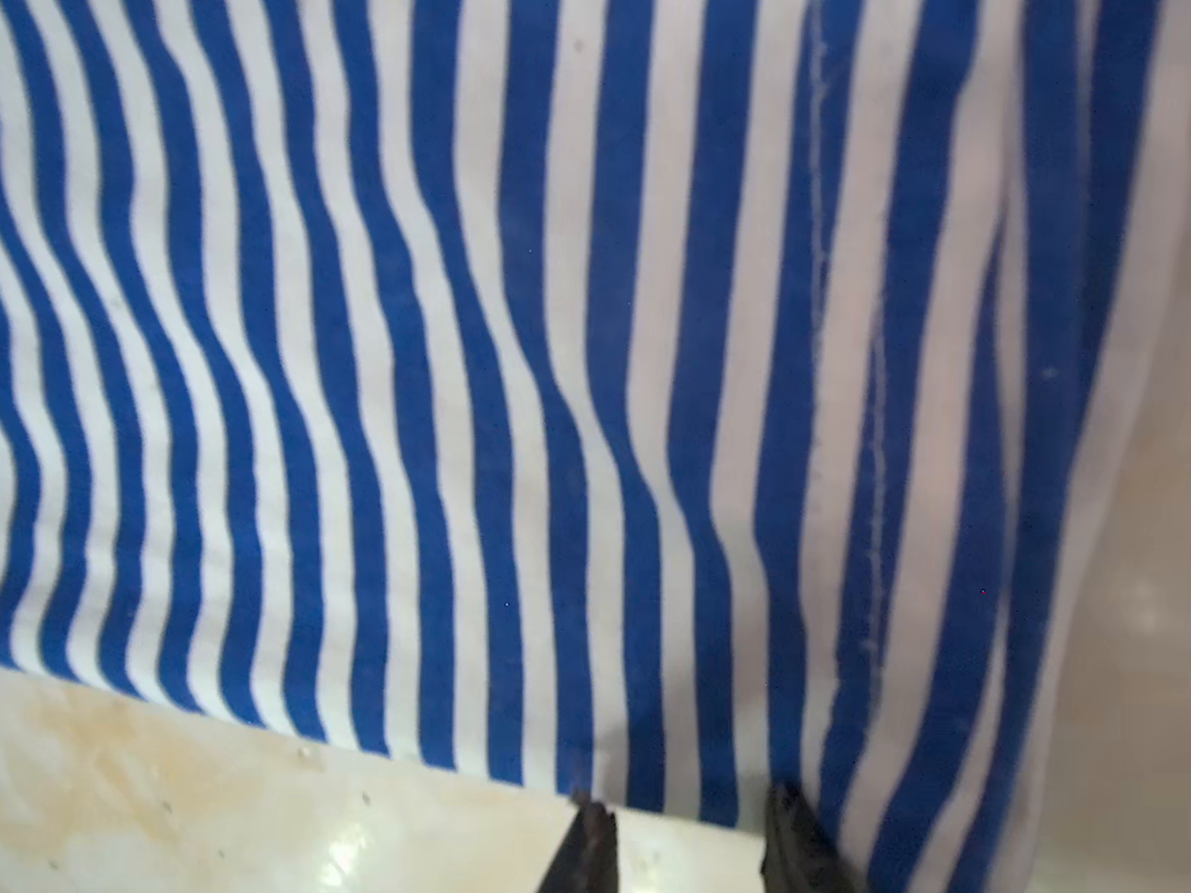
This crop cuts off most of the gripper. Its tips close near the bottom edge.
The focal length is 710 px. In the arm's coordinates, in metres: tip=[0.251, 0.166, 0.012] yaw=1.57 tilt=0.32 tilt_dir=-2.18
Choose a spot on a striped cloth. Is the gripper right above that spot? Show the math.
Striped cloth: at (411, 274)
Where the gripper would land: (706, 829)
Gap right in the image ≈ -0.037 m
Gap up in the image ≈ 0.069 m
Image right, in the arm's axes = (cos(yaw), sin(yaw)) = (cos(1.57), sin(1.57)) = (0.001, 1.000)
Image up, in the arm's axes = (-sin(yaw), cos(yaw)) = (-1.000, 0.001)
Move = gap right × image right + gap up × image up = -0.037 × (0.001, 1.000) + 0.069 × (-1.000, 0.001) = (-0.069, -0.037) m
Goal = tip + move = (0.251, 0.166) + (-0.069, -0.037) = (0.182, 0.129) m
Distance to move = √((-0.069)² + (-0.037)²) = 0.078 m
Lined up (within 0.02 m)? 0.078 ≥ 0.02, so no
